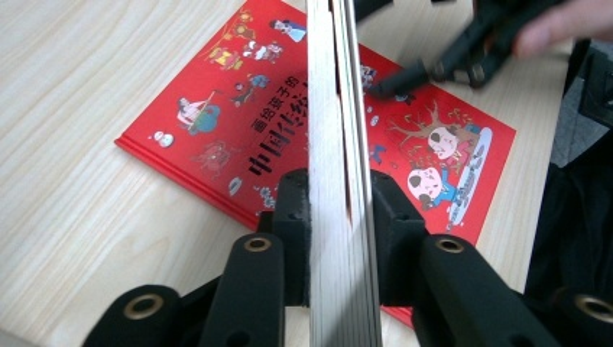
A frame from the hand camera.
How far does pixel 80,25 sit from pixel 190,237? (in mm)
196 mm.
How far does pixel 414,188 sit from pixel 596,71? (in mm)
1457 mm.
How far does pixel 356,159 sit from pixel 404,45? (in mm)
227 mm.
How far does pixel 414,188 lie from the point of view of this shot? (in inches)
8.8 in.
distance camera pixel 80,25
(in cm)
24.8 cm.
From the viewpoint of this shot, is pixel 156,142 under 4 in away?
Nope.
